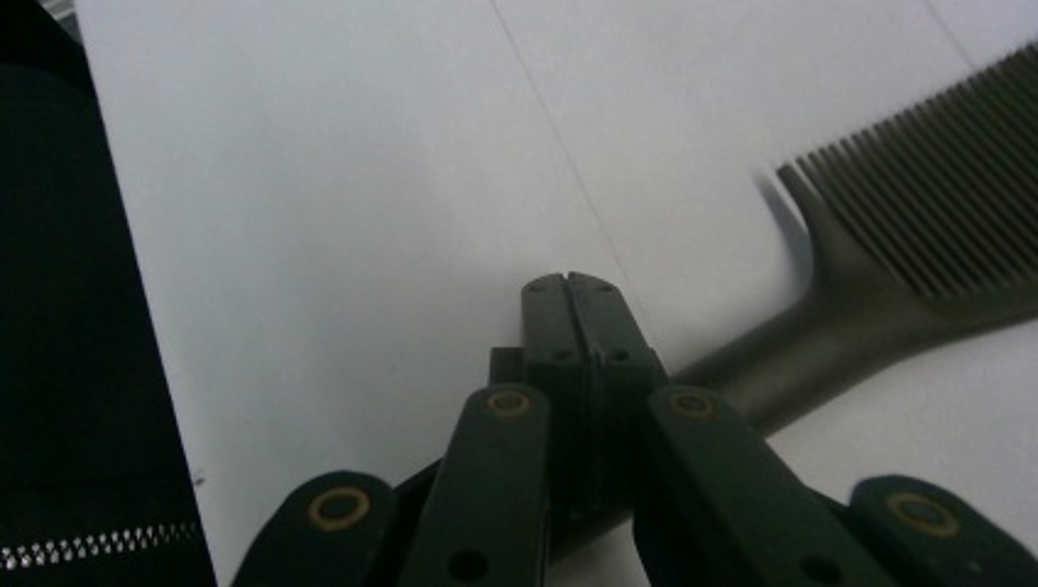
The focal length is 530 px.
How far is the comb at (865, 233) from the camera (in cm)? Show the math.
True size ≈ 4.7 cm
Edges: (823, 147), (922, 349)
Size in the image = √((922 - 823)² + (349 - 147)²) = 225 px
Depth = focal length · true size / size in the image = 530 · 4.7 / 225 = 11.1 cm
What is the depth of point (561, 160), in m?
0.125
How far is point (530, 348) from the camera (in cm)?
7.8
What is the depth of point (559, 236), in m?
0.122
